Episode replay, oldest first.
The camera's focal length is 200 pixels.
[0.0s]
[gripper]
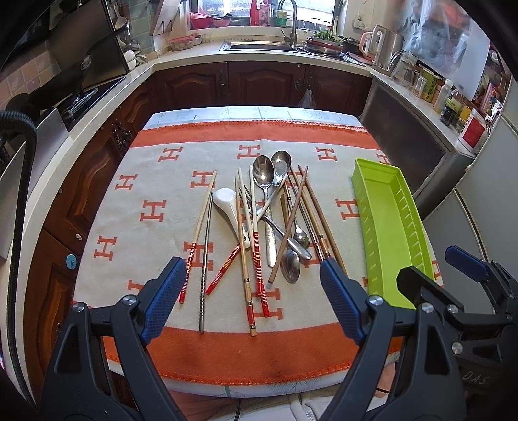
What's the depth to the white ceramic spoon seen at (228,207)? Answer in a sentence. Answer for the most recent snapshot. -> Measured from the camera, the white ceramic spoon seen at (228,207) is 303 millimetres away.
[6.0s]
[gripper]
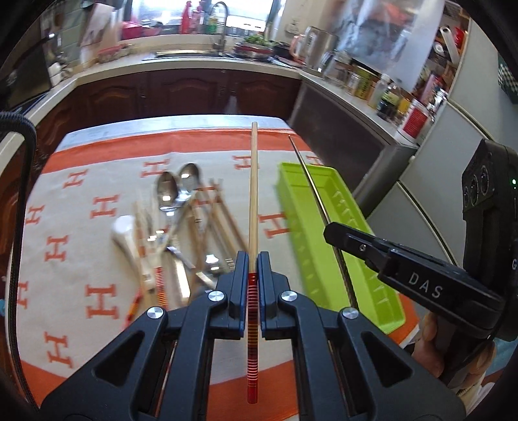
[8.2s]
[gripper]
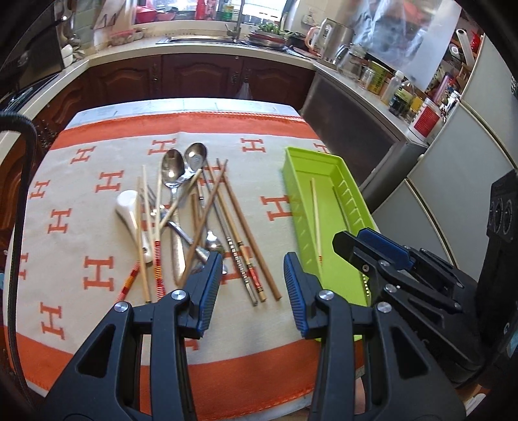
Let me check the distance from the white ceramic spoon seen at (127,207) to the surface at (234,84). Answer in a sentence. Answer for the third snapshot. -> The actual distance between the white ceramic spoon seen at (127,207) and the surface at (234,84) is close to 840 millimetres.
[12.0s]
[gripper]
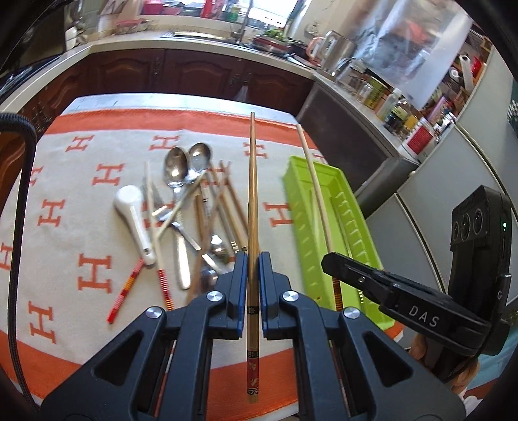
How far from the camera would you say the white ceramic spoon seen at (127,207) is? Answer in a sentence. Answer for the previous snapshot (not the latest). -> The white ceramic spoon seen at (127,207) lies at roughly 217 millimetres from the camera.
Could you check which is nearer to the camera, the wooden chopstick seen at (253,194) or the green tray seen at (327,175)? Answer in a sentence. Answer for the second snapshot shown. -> Measured from the camera, the closer of the wooden chopstick seen at (253,194) and the green tray seen at (327,175) is the wooden chopstick.
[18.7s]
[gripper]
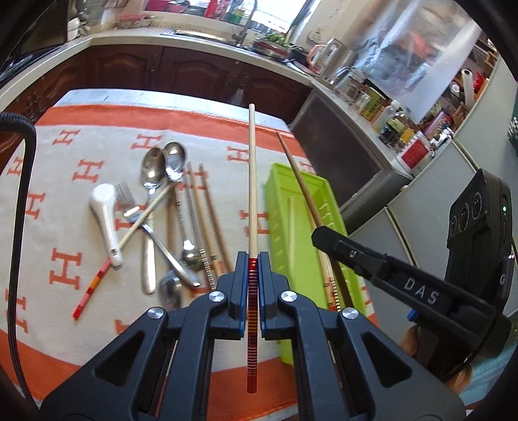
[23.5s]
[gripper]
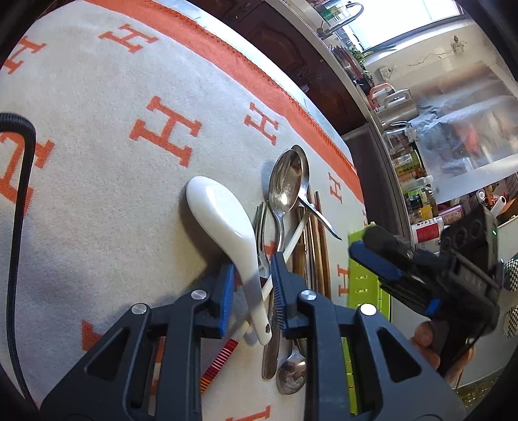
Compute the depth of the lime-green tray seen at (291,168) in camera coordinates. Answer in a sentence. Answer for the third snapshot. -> As far as I can tell, the lime-green tray seen at (291,168) is 295 millimetres from the camera.
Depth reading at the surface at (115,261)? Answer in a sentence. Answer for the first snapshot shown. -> The distance from the camera to the surface at (115,261) is 256 millimetres.
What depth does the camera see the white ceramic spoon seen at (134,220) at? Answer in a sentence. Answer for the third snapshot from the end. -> The distance from the camera to the white ceramic spoon seen at (134,220) comes out to 199 millimetres.
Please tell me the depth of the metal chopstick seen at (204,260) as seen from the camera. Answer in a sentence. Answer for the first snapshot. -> The metal chopstick seen at (204,260) lies at roughly 268 millimetres from the camera.
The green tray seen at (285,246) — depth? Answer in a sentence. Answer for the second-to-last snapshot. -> The distance between the lens and the green tray seen at (285,246) is 232 millimetres.
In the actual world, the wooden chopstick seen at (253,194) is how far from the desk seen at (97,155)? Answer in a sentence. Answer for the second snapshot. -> Measured in 3D, the distance from the wooden chopstick seen at (253,194) to the desk seen at (97,155) is 382 millimetres.
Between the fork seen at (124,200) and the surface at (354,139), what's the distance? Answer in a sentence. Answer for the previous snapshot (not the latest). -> The vector from the fork seen at (124,200) to the surface at (354,139) has a length of 760 millimetres.
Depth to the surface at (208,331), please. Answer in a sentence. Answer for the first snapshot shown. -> Looking through the camera, the surface at (208,331) is about 211 millimetres away.
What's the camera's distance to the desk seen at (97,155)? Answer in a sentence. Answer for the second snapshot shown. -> The desk seen at (97,155) is at a depth of 318 millimetres.
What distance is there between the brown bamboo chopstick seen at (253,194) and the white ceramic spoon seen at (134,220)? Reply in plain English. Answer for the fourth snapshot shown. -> Straight-line distance, the brown bamboo chopstick seen at (253,194) to the white ceramic spoon seen at (134,220): 145 millimetres.
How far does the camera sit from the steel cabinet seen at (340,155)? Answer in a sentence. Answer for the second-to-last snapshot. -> The steel cabinet seen at (340,155) sits 741 millimetres from the camera.
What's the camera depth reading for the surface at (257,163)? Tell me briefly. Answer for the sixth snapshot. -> The surface at (257,163) sits 181 millimetres from the camera.
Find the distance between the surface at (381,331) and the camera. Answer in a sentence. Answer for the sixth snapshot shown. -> Looking through the camera, the surface at (381,331) is about 50 millimetres away.
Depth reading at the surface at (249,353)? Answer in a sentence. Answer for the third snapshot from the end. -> Looking through the camera, the surface at (249,353) is about 85 millimetres away.
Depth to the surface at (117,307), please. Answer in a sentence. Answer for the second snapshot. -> The surface at (117,307) has a depth from the camera of 167 millimetres.
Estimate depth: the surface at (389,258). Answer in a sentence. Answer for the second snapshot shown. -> The estimated depth of the surface at (389,258) from the camera is 72 millimetres.
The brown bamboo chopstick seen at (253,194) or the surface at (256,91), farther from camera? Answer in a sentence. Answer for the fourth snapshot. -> Of the brown bamboo chopstick seen at (253,194) and the surface at (256,91), the more distant from the viewpoint is the surface at (256,91).
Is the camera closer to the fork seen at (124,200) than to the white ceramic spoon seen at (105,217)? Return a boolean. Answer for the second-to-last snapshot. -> false
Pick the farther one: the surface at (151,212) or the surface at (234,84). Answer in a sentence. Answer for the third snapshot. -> Comparing the surface at (151,212) with the surface at (234,84), the object at greater depth is the surface at (234,84).
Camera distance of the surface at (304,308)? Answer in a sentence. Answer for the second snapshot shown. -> The camera sees the surface at (304,308) at a depth of 71 millimetres.
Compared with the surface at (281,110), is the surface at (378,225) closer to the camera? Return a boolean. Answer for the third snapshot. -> false
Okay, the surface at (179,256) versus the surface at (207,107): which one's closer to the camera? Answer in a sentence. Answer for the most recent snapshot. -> The surface at (179,256) and the surface at (207,107) differ in depth, and the closer of them is the surface at (179,256).
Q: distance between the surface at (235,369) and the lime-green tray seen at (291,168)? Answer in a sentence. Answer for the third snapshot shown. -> The surface at (235,369) and the lime-green tray seen at (291,168) are 278 millimetres apart.
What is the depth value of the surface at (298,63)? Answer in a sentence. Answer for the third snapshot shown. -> The surface at (298,63) appears at a camera distance of 794 millimetres.
